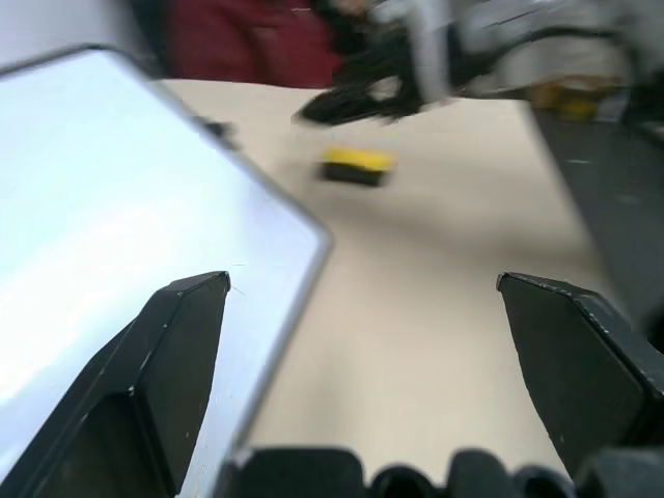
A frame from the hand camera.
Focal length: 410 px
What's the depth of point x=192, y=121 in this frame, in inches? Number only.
11.4

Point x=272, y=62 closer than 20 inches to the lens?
No

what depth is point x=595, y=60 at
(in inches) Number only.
9.7

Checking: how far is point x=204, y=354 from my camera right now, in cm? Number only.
8.5

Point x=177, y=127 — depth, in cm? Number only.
28.2

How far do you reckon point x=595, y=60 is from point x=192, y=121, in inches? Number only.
10.4

